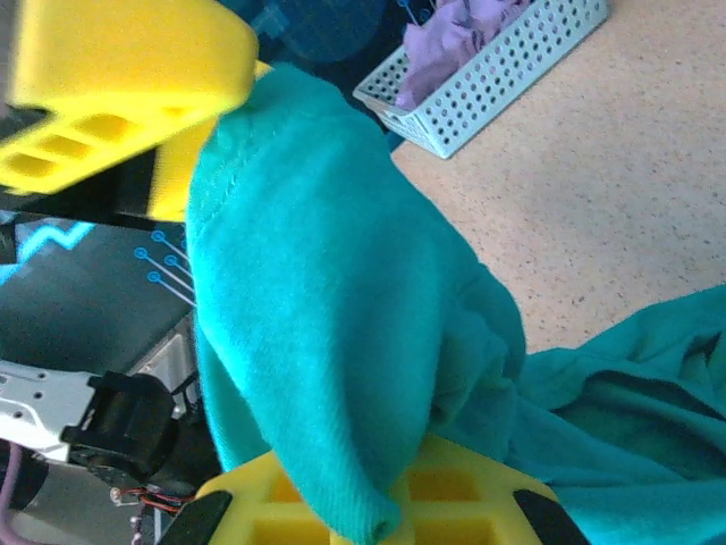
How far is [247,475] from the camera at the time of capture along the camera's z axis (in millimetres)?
68

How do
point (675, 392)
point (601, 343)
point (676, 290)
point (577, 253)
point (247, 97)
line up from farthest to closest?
point (577, 253), point (676, 290), point (601, 343), point (675, 392), point (247, 97)

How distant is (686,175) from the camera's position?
35.5 cm

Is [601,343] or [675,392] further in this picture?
[601,343]

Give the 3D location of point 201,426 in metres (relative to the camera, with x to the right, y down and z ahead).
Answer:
(-0.192, 0.175, 0.519)

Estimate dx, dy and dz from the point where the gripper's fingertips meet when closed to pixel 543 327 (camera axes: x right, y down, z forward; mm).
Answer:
(140, 5, 256)

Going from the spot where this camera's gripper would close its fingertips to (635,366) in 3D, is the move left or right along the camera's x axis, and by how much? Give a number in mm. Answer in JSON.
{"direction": "right", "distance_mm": 147}

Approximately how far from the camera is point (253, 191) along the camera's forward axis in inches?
3.01

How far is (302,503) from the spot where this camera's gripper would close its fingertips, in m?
0.034

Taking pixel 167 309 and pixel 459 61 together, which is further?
pixel 167 309

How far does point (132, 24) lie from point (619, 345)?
29.2cm

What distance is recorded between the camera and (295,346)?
65mm

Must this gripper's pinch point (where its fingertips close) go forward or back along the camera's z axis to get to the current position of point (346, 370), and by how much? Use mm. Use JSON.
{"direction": "back", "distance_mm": 28}

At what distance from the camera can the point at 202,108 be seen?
0.079 m

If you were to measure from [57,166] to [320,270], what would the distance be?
61mm

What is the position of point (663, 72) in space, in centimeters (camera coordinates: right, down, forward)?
(29.7, -20.4, 43.7)

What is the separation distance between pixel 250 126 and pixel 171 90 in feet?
0.047

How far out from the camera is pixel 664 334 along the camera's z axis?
0.262 metres

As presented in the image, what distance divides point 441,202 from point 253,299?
46.9cm

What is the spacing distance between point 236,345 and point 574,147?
46.6cm

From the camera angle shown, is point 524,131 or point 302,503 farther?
point 524,131

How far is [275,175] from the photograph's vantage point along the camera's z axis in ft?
0.254

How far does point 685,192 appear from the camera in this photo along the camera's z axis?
347 millimetres

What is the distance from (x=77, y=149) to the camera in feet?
0.275

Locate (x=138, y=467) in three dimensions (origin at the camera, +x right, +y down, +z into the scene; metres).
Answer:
(-0.194, 0.163, 0.377)

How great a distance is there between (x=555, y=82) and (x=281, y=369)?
0.578 m

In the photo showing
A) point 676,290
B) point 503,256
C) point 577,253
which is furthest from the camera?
point 503,256
